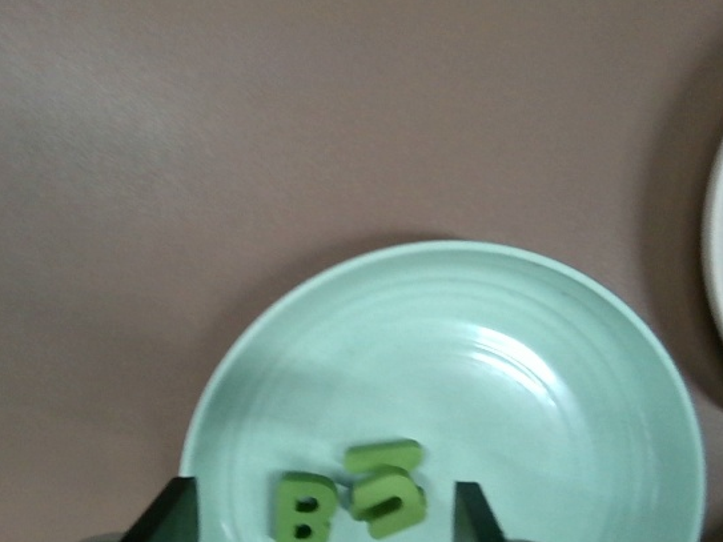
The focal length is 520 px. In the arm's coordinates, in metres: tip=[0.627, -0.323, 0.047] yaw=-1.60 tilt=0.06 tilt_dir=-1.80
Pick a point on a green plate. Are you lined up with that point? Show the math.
Green plate: pixel (567, 390)
Where the gripper would land: (326, 460)
Error right in the image ~ 0.097 m
Error up in the image ~ 0.027 m
Image right, in the arm's axes = (cos(yaw), sin(yaw)) = (cos(-1.60), sin(-1.60)) = (-0.029, -1.000)
Image up, in the arm's axes = (-sin(yaw), cos(yaw)) = (1.000, -0.029)
Move = error right * image right + error up * image up = 0.097 * (-0.029, -1.000) + 0.027 * (1.000, -0.029) = (0.024, -0.098) m
Goal = tip + move = (0.627, -0.323) + (0.024, -0.098) = (0.651, -0.421) m
Distance to move = sqrt(0.024**2 + (-0.098)**2) = 0.101 m
Lined up (within 0.02 m)? 0.101 >= 0.02, so no
